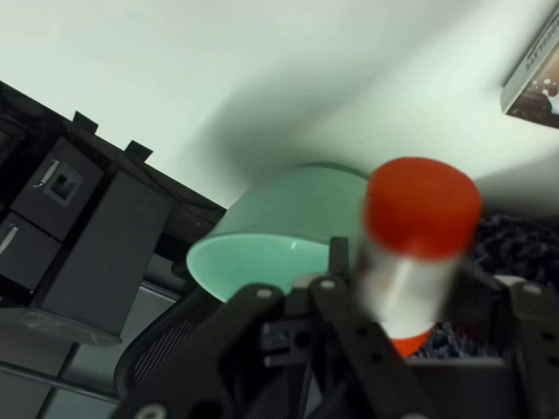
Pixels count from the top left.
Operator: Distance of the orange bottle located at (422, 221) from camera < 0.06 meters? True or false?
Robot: False
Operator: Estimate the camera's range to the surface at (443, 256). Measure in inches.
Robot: 5.2
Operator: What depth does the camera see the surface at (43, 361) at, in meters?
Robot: 2.143
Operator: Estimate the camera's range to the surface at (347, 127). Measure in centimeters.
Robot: 27.0
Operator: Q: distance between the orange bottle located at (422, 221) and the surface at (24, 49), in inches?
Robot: 11.2
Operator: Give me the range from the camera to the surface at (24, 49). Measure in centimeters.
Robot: 28.8
